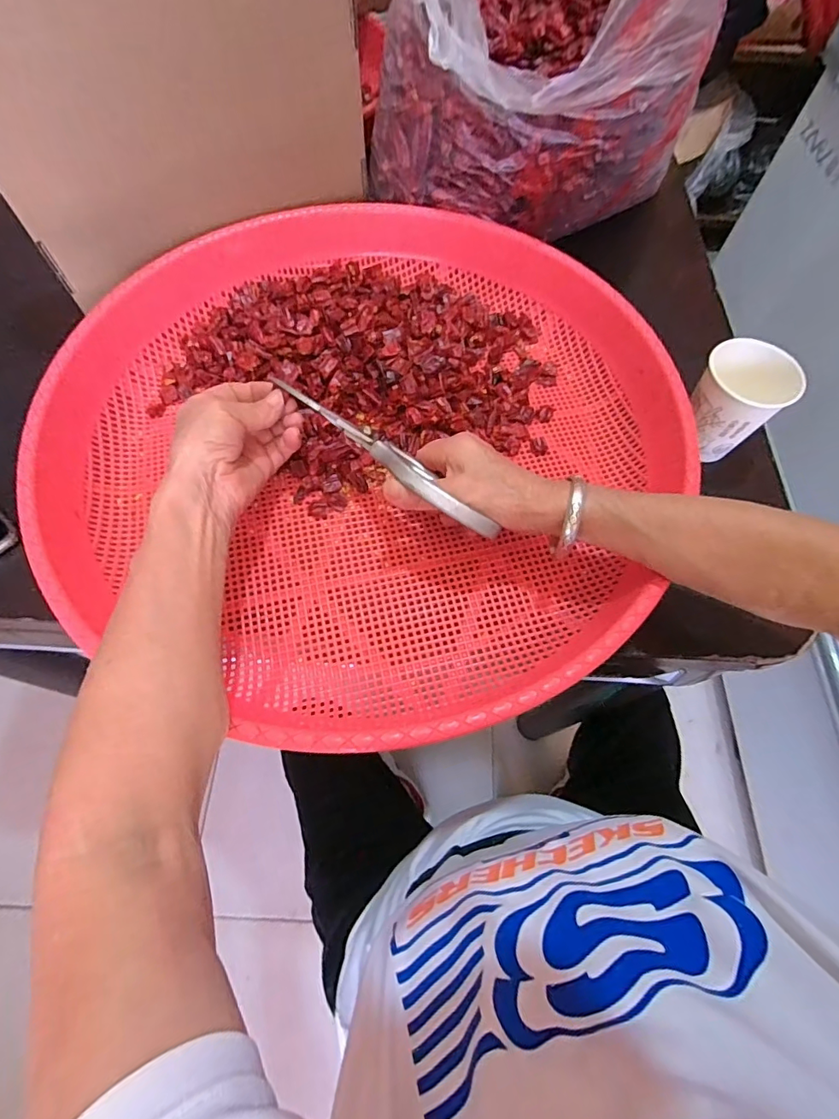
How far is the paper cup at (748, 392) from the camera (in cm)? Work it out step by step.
Edges: (699, 448), (802, 368)
True span ≈ 11.4 cm
Apparent span = sqrt((802 - 699)^2 + (448 - 368)^2) = 130 px
Focal length ≈ 480 px
Depth = focal length * true span / apparent span = 480 * 11.4 / 130 = 42.1 cm
